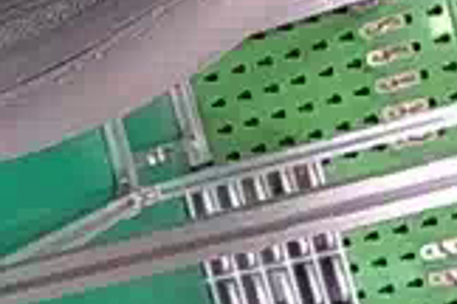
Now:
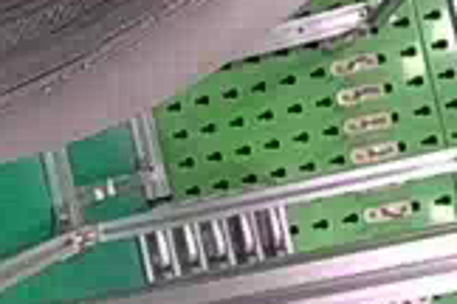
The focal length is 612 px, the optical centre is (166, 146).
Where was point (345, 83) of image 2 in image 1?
[374, 44]
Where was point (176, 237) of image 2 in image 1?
[220, 194]
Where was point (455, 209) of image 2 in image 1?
out of view
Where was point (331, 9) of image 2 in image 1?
out of view
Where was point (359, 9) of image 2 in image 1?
out of view
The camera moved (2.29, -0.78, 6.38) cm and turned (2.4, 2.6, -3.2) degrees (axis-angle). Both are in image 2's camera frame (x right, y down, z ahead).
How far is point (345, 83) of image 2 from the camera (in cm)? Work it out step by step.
Match in image 1: (374, 44)
Lens distortion: small
Corrected for the turn = (374, 44) rotated by (-2.4, -2.6, 3.2) degrees = (347, 82)
Disparity in x = 347 − 345 = 2 px, too small to triangulate
Estimated depth ≈ 101.7 cm
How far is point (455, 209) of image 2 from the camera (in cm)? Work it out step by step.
Match in image 1: out of view, so can't triangulate
Estimated depth ≈ 99.6 cm
